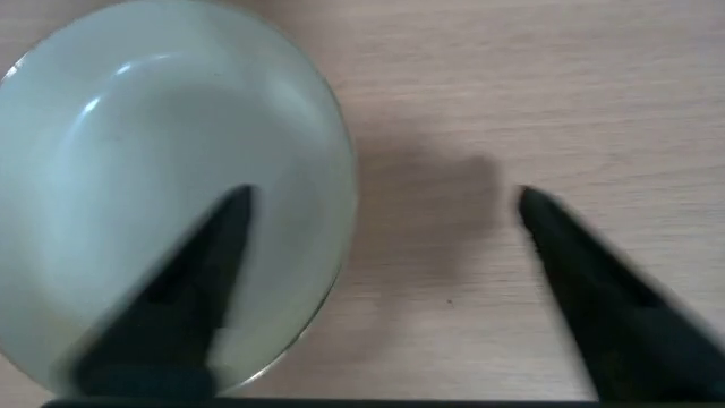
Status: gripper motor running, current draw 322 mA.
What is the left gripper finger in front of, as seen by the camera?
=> The left finger is in front of the pale round dish.
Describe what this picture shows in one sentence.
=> A pale, glossy round dish sits on a light wood-grain surface, with two dark gripper fingers reaching in from the bottom of the view.
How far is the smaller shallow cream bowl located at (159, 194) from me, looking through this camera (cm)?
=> 17.1 centimeters.
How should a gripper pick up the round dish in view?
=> Grip it gently by the rim and keep it level.
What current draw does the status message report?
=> 322 mA
